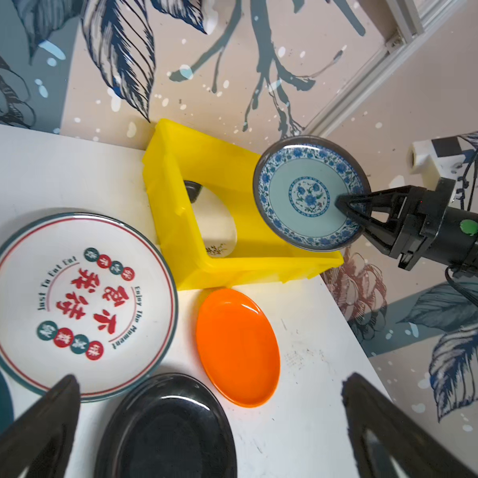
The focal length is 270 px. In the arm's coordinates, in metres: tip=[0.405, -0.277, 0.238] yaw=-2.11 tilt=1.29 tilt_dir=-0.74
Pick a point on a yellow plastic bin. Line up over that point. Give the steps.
Yellow plastic bin: at (186, 155)
Going straight down, the gripper lands at: (59, 458)
Offset right in the image ≈ 0.057 m
Offset up in the image ≈ 0.399 m
Image right, in the arm's axes = (cos(yaw), sin(yaw)) = (cos(-2.11), sin(-2.11)) = (-0.513, -0.858)
Image up, in the arm's axes = (-sin(yaw), cos(yaw)) = (0.858, -0.513)
Move = offset right × image right + offset up × image up = 0.057 × (-0.513, -0.858) + 0.399 × (0.858, -0.513) = (0.313, -0.254) m
Goal = tip + move = (0.405, -0.277) + (0.313, -0.254) = (0.718, -0.531) m
Distance to move = √(0.313² + (-0.254)²) = 0.403 m
Already lined up (within 0.02 m)? 0.403 ≥ 0.02, so no
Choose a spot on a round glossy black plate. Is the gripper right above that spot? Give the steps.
Round glossy black plate: at (168, 437)
Going straight down, the gripper lands at: (59, 458)
Offset right in the image ≈ 0.098 m
Offset up in the image ≈ 0.021 m
Image right, in the arm's axes = (cos(yaw), sin(yaw)) = (cos(-2.11), sin(-2.11)) = (-0.513, -0.858)
Image up, in the arm's axes = (-sin(yaw), cos(yaw)) = (0.858, -0.513)
Move = offset right × image right + offset up × image up = 0.098 × (-0.513, -0.858) + 0.021 × (0.858, -0.513) = (-0.032, -0.095) m
Goal = tip + move = (0.405, -0.277) + (-0.032, -0.095) = (0.373, -0.372) m
Distance to move = √((-0.032)² + (-0.095)²) = 0.100 m
Lined up (within 0.02 m)? 0.100 ≥ 0.02, so no
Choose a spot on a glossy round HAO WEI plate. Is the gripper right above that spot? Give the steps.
Glossy round HAO WEI plate: at (80, 294)
Going straight down, the gripper lands at: (59, 458)
Offset right in the image ≈ -0.027 m (as if seen from straight overhead; perspective puts the point's pixel right of the landing spot)
Offset up in the image ≈ 0.134 m
Image right, in the arm's axes = (cos(yaw), sin(yaw)) = (cos(-2.11), sin(-2.11)) = (-0.513, -0.858)
Image up, in the arm's axes = (-sin(yaw), cos(yaw)) = (0.858, -0.513)
Move = offset right × image right + offset up × image up = -0.027 × (-0.513, -0.858) + 0.134 × (0.858, -0.513) = (0.129, -0.046) m
Goal = tip + move = (0.405, -0.277) + (0.129, -0.046) = (0.534, -0.323) m
Distance to move = √(0.129² + (-0.046)²) = 0.137 m
Lined up (within 0.02 m)? 0.137 ≥ 0.02, so no
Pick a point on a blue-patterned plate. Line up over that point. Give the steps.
Blue-patterned plate: at (306, 171)
Going straight down, the gripper lands at: (59, 458)
Offset right in the image ≈ 0.165 m
Offset up in the image ≈ 0.273 m
Image right, in the arm's axes = (cos(yaw), sin(yaw)) = (cos(-2.11), sin(-2.11)) = (-0.513, -0.858)
Image up, in the arm's axes = (-sin(yaw), cos(yaw)) = (0.858, -0.513)
Move = offset right × image right + offset up × image up = 0.165 × (-0.513, -0.858) + 0.273 × (0.858, -0.513) = (0.150, -0.282) m
Goal = tip + move = (0.405, -0.277) + (0.150, -0.282) = (0.555, -0.559) m
Distance to move = √(0.150² + (-0.282)²) = 0.319 m
Already lined up (within 0.02 m)? 0.319 ≥ 0.02, so no
